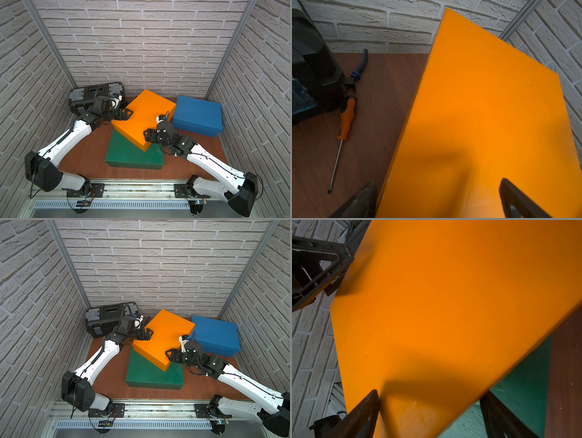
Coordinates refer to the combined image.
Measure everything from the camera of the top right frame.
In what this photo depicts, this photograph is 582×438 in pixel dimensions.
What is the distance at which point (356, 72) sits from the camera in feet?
1.140

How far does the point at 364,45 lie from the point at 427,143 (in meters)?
0.434

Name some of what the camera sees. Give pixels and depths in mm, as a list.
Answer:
- black toolbox (293, 65): 168 mm
- orange-handled screwdriver (345, 121): 287 mm

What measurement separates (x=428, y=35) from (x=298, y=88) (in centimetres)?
40.7

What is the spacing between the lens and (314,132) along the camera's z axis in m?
0.276

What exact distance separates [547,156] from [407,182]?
0.178 m

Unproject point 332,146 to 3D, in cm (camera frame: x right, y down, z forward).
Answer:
(-22.9, 7.7, 27.7)

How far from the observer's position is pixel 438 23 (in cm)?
45.7

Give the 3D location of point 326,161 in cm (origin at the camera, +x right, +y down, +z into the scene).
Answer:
(-23.1, 10.2, 26.4)

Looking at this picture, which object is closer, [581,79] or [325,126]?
[325,126]

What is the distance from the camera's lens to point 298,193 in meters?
0.231

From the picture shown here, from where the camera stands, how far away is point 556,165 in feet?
0.524

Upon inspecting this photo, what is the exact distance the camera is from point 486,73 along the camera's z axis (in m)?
0.159

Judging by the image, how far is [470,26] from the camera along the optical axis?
0.581ft

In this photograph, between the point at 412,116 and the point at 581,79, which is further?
the point at 581,79

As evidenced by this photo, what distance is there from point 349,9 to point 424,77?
347 mm

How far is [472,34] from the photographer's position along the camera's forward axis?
0.173 meters

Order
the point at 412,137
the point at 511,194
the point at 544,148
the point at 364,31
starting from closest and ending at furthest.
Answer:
the point at 511,194, the point at 412,137, the point at 544,148, the point at 364,31
